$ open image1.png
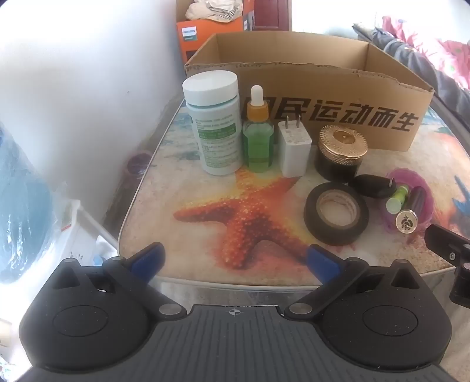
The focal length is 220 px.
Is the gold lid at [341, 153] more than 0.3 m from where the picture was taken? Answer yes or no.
no
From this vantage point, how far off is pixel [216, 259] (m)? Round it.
0.19 m
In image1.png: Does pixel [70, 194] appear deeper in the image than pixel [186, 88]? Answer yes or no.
yes
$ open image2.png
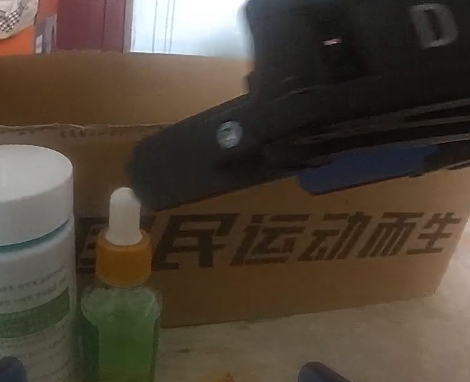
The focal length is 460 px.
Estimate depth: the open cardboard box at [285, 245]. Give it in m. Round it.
0.23 m
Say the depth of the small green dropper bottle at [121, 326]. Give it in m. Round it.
0.16 m
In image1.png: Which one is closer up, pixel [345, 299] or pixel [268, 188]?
pixel [345, 299]
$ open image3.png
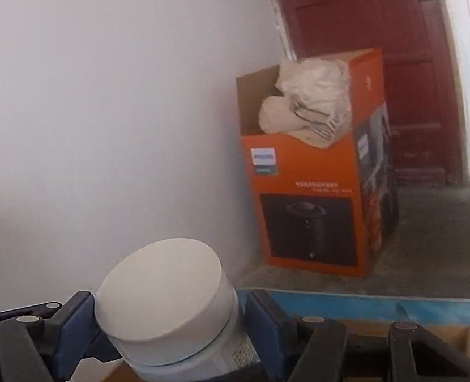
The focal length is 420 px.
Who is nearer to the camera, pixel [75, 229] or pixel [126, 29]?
pixel [75, 229]
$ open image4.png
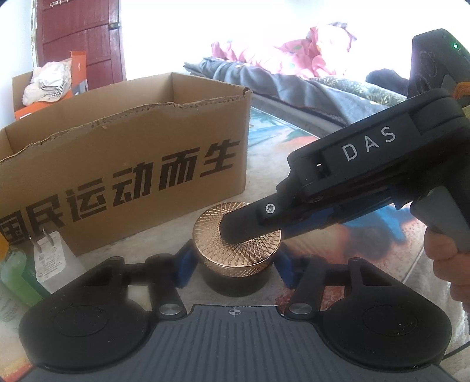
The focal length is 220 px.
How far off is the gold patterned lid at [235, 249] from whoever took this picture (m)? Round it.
0.12 m
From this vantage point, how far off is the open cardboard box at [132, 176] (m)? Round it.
0.15 m
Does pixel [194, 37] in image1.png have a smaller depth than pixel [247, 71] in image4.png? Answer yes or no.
no
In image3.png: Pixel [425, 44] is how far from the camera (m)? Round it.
1.71 m
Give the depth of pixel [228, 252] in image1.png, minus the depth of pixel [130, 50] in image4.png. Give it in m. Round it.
-1.24 m
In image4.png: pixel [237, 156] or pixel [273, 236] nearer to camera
pixel [273, 236]
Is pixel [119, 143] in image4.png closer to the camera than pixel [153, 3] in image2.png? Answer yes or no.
yes
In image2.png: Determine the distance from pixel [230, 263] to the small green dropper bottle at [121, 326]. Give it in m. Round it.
0.08 m
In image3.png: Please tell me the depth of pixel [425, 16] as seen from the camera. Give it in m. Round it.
1.65 m
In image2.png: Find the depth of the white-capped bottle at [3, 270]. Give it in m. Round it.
0.13 m
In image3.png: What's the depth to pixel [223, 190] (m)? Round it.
1.51 m
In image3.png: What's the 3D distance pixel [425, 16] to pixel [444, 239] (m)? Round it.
0.97 m
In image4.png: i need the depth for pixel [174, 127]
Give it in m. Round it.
0.15 m
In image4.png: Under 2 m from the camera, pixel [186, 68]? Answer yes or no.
yes
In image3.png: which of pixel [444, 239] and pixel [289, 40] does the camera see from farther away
pixel [289, 40]
